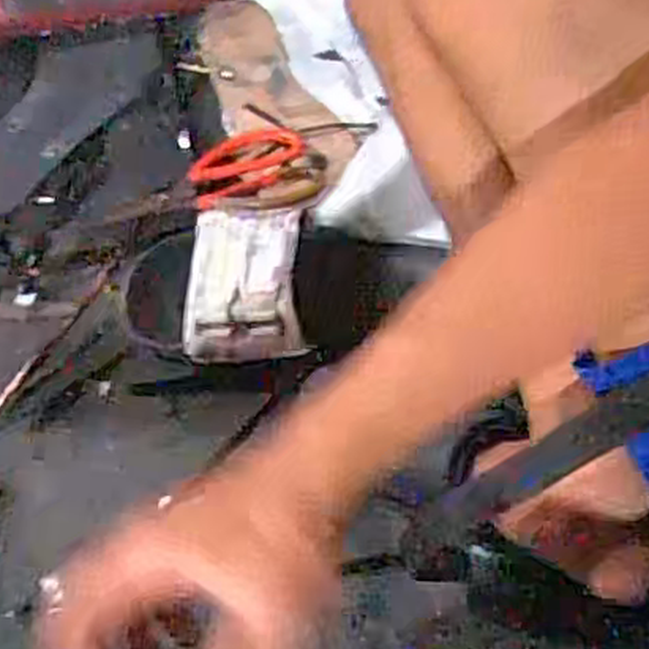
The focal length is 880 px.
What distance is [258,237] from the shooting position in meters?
0.627

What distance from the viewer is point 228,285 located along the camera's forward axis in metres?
0.617

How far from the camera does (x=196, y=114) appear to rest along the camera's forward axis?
703 millimetres

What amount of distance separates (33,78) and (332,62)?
24.5 centimetres

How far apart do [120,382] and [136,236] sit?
0.369 ft

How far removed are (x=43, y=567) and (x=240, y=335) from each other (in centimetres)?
20.6

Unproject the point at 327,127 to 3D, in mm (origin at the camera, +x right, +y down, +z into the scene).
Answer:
(0, -159, 714)

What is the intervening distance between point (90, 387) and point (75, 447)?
0.145ft

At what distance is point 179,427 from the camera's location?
2.020 feet

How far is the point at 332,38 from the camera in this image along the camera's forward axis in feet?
2.436

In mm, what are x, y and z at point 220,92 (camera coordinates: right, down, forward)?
(-87, -191, 722)

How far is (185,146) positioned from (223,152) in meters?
0.030

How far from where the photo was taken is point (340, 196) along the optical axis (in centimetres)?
66.7

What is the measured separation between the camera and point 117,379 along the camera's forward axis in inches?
24.41

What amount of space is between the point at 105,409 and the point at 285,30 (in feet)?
1.178

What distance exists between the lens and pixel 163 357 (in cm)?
62.9

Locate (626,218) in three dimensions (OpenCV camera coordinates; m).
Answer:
(0.132, -0.047, 0.411)

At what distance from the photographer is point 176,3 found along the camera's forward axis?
0.741 m
